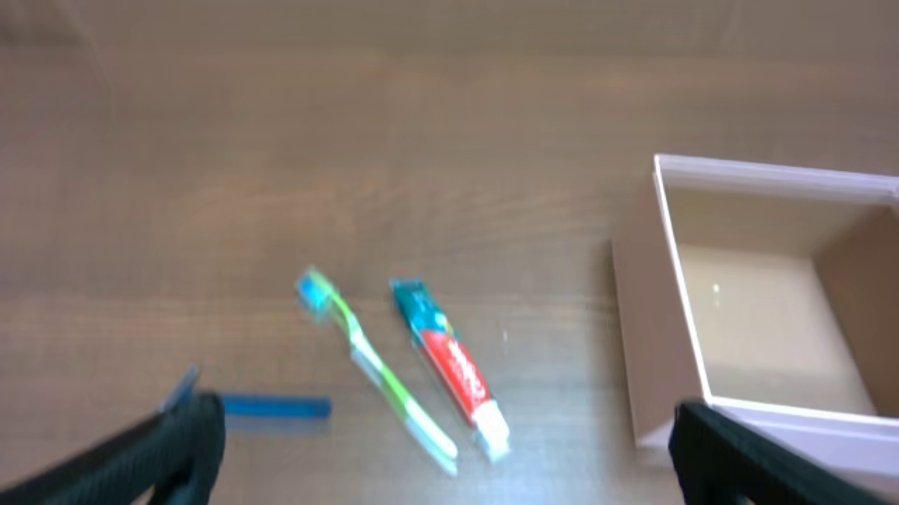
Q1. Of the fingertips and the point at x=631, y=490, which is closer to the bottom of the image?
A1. The point at x=631, y=490 is nearer the bottom of the image than the fingertips.

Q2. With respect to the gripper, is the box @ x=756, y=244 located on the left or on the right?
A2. Horizontally, the box @ x=756, y=244 is offset from the gripper to the right.

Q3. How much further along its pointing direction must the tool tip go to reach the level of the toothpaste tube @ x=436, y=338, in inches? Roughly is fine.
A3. Only counting the approach direction, the toothpaste tube @ x=436, y=338 is forward of the fingertip plane by 8 inches.

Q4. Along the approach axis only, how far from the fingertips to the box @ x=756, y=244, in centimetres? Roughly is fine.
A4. Along the tool axis, the box @ x=756, y=244 sits beyond the tool tip by 29 centimetres.

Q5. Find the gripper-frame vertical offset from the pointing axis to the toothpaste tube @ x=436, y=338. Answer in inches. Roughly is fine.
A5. The gripper's vertical error to the toothpaste tube @ x=436, y=338, expressed in its own frame, is 5 inches down.

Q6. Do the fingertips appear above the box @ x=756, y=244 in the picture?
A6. No.

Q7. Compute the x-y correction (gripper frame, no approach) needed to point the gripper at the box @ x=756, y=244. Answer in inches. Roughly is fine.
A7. The alignment correction needed for the box @ x=756, y=244 in the gripper's own frame is 11 inches right and 4 inches down.

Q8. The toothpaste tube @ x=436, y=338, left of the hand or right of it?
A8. With the gripper as reference, the toothpaste tube @ x=436, y=338 sits to the left.

